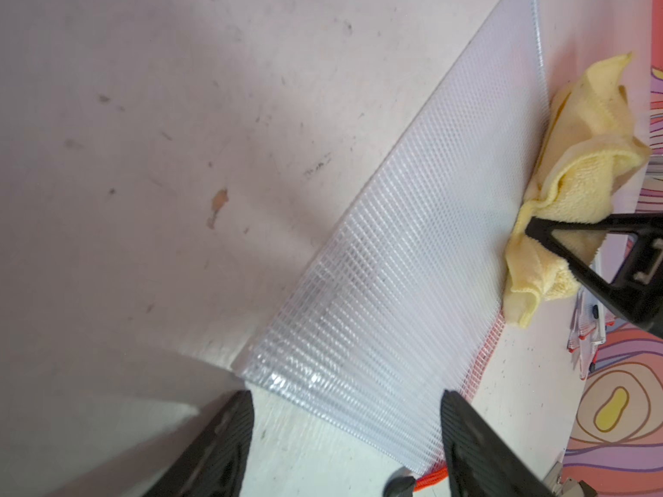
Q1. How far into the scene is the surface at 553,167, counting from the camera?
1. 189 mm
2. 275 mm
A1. 1

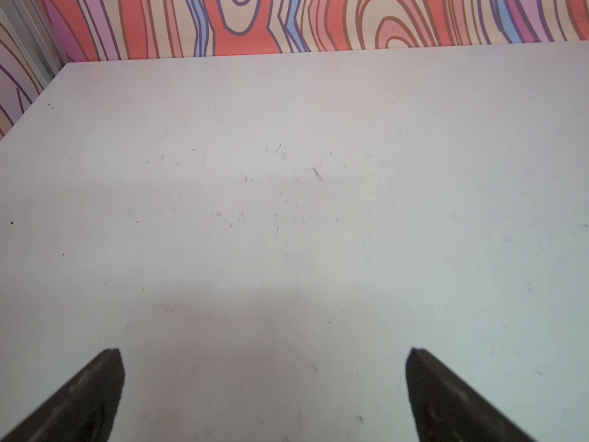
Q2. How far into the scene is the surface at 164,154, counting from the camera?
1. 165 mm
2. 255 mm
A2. 2

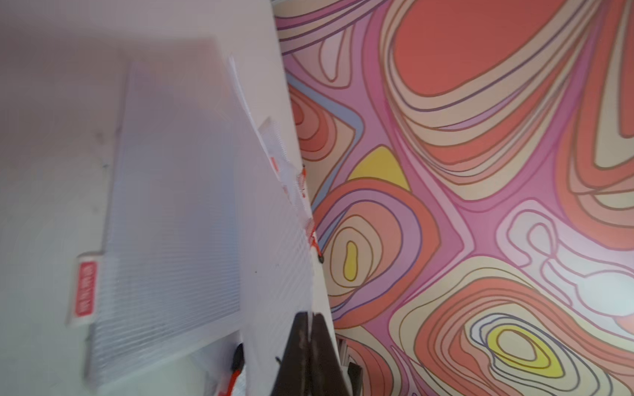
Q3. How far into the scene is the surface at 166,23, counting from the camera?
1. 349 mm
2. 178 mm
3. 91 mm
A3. 2

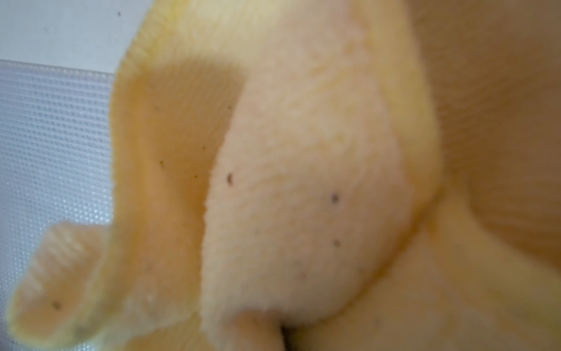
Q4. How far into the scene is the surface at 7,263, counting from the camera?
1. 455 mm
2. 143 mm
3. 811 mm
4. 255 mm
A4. 2

